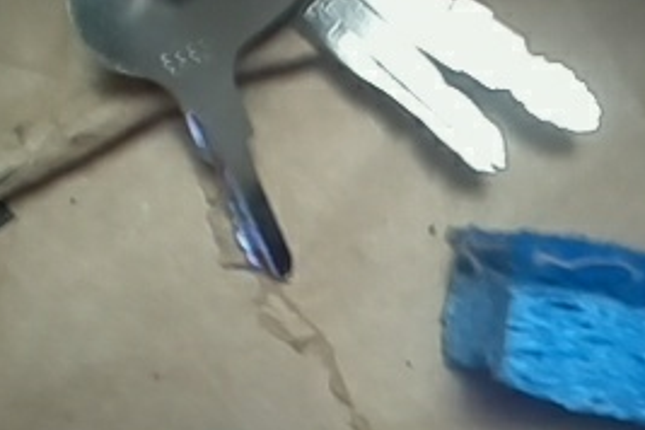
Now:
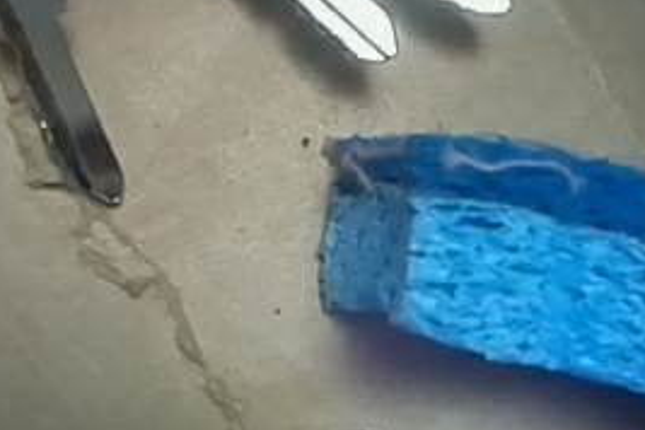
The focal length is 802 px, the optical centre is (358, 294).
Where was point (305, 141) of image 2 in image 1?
[431, 229]
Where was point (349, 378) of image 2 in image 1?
[465, 419]
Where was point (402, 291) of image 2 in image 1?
[501, 355]
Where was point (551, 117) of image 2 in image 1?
[636, 205]
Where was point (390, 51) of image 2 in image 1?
[499, 164]
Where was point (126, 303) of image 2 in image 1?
[293, 356]
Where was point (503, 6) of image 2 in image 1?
[593, 122]
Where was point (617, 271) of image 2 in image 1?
out of view
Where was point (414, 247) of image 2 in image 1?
[510, 323]
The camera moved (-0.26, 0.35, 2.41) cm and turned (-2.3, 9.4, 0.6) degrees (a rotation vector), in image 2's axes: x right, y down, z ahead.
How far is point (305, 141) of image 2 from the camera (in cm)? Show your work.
Match in image 1: (431, 229)
Lens distortion: small
Corrected for the turn = (431, 229) rotated by (2.3, -9.4, -0.6) degrees = (298, 196)
Disparity in y = 196 - 141 = 55 px
Pixels from centre = 196 - 294 = -98 px
Depth = (focal length * move down - pixels from centre * move ahead) / disparity = (802 * 0.35 - (-98) * 2.41) / 55 = (280.7 - (-236.18)) / 55 = 516.88 / 55 = 9.4 cm
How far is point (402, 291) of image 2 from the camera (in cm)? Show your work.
Match in image 1: (501, 355)
Lens distortion: small
Corrected for the turn = (501, 355) rotated by (2.3, -9.4, -0.6) degrees = (368, 321)
Disparity in x = 368 - 402 = -34 px
Pixels from centre = 368 - 358 = 10 px
Depth = (focal length * move right - pixels from centre * move ahead) / disparity = (802 * (-0.26) - 10 * 2.41) / (-34) = (-208.52 - 24.1) / (-34) = -232.62 / (-34) = 6.8 cm
